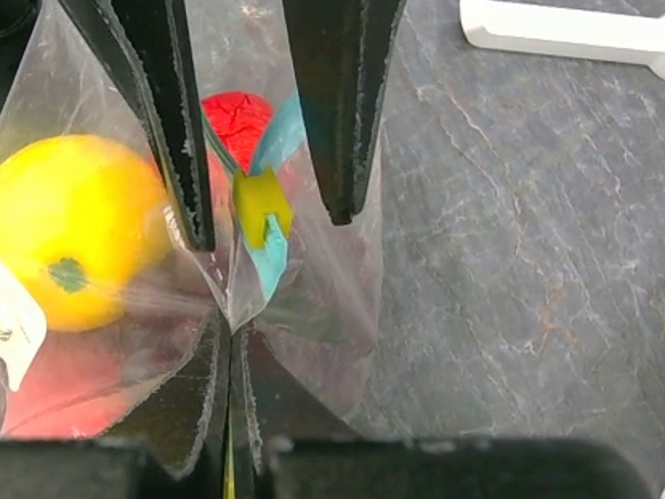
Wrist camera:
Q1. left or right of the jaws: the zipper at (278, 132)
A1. Right.

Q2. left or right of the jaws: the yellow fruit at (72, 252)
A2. Left.

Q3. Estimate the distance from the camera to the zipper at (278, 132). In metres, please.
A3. 0.156 meters.

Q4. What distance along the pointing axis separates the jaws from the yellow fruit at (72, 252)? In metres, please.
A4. 0.066 meters.

